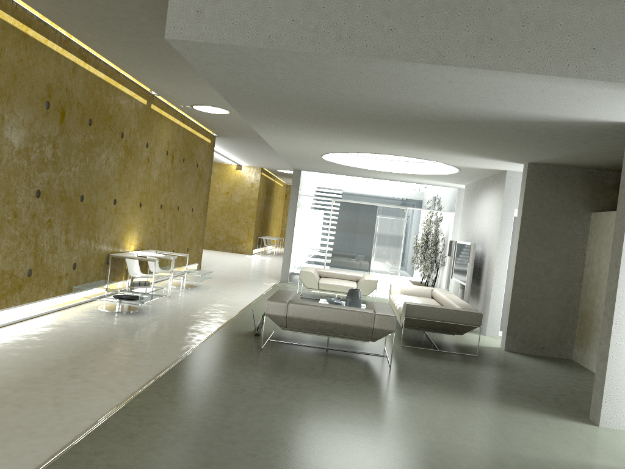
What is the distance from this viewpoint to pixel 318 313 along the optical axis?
6.06m

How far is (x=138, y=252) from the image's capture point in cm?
891

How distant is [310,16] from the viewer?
3.86 m

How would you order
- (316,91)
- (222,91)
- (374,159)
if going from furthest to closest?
(374,159) → (222,91) → (316,91)

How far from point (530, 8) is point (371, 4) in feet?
3.62

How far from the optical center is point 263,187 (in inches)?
833

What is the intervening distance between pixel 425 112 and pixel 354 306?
4043mm

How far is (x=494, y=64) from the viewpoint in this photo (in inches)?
149

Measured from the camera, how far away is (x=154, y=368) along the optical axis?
4.95 m

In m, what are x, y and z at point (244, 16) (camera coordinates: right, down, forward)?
(-0.49, -1.57, 3.89)

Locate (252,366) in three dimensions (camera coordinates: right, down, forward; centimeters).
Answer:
(-60, 132, 541)

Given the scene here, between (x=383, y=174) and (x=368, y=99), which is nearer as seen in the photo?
(x=368, y=99)

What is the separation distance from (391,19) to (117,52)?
4225 mm

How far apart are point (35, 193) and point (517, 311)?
21.2ft

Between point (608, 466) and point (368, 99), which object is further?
point (368, 99)

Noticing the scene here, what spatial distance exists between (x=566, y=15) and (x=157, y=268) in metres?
7.51

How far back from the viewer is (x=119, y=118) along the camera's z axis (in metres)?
7.91

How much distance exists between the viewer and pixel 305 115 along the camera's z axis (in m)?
6.17

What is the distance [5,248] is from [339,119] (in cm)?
384

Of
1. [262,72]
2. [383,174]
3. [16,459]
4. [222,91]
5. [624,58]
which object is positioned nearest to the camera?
[16,459]

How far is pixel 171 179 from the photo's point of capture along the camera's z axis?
412 inches

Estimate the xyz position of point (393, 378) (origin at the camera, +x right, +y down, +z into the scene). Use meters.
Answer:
(0.83, 1.48, 5.58)
